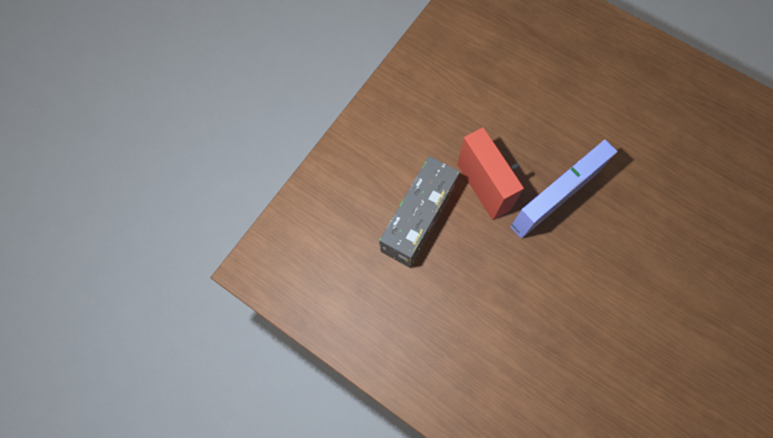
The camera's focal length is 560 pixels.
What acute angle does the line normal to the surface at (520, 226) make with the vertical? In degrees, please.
approx. 90°

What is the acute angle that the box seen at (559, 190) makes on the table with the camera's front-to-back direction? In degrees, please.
approx. 55°

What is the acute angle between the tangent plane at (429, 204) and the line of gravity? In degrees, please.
approx. 90°

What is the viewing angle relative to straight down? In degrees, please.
approx. 17°

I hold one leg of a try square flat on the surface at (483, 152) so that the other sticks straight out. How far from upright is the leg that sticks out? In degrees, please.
approx. 0°

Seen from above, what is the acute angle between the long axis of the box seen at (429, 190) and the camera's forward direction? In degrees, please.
approx. 34°

